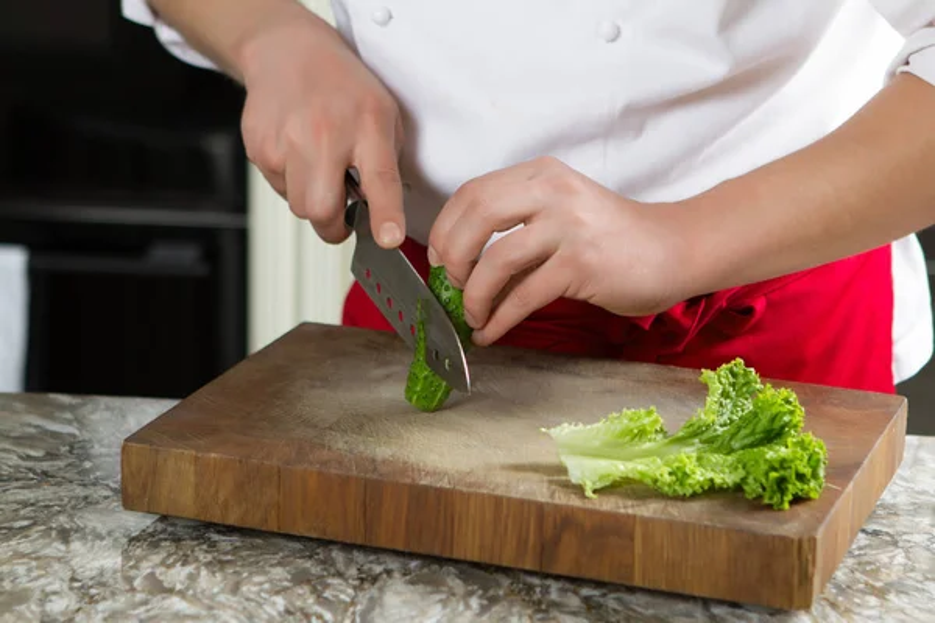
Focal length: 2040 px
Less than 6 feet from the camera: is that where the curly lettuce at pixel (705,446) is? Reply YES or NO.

YES.

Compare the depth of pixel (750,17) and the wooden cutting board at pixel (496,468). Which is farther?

Pixel (750,17).

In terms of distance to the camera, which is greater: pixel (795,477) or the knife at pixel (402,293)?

The knife at pixel (402,293).

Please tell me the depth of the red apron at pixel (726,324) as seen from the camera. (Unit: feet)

Around 4.5 feet.

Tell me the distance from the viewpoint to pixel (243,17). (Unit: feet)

Around 4.7 feet.

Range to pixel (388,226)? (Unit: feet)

Around 4.1 feet.

